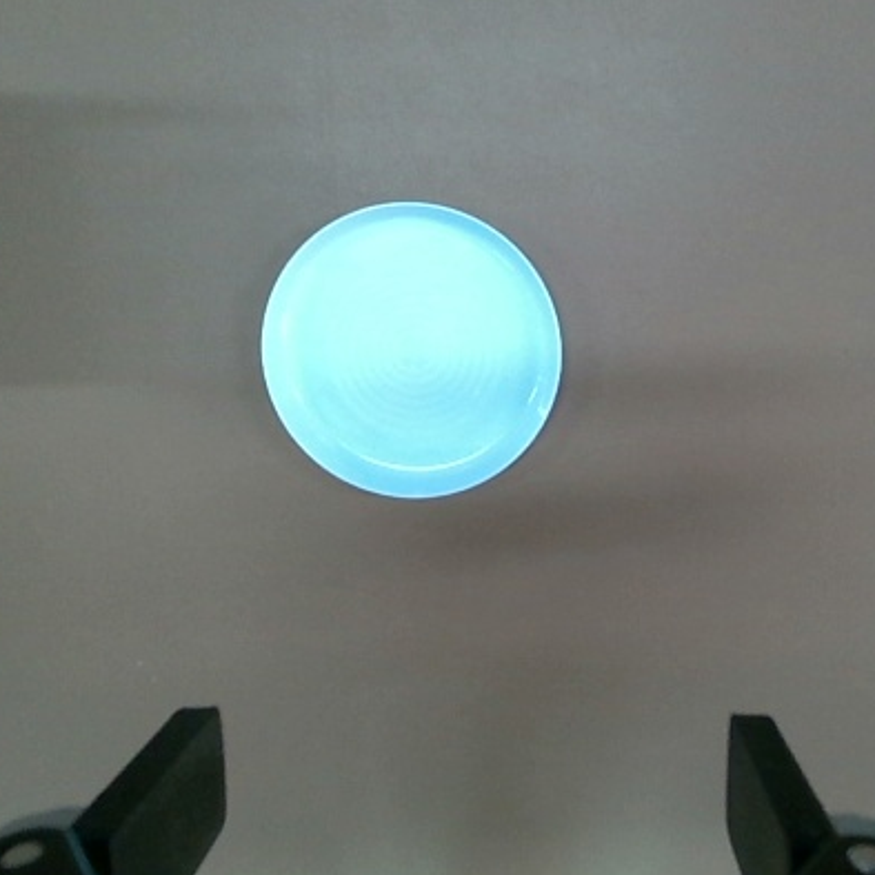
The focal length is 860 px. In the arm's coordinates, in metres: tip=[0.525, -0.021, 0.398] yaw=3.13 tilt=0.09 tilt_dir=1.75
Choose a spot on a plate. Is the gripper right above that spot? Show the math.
Plate: at (409, 351)
Going straight down, the gripper lands at: (506, 390)
Error right in the image ~ -0.061 m
Error up in the image ~ 0.026 m
Image right, in the arm's axes = (cos(yaw), sin(yaw)) = (cos(3.13), sin(3.13)) = (-1.000, 0.012)
Image up, in the arm's axes = (-sin(yaw), cos(yaw)) = (-0.012, -1.000)
Move = error right * image right + error up * image up = -0.061 * (-1.000, 0.012) + 0.026 * (-0.012, -1.000) = (0.061, -0.027) m
New position = tip + move = (0.525, -0.021) + (0.061, -0.027) = (0.586, -0.048) m
Length of the move = sqrt(0.061**2 + (-0.027)**2) = 0.067 m
Lined up (within 0.02 m)? 0.067 >= 0.02, so no
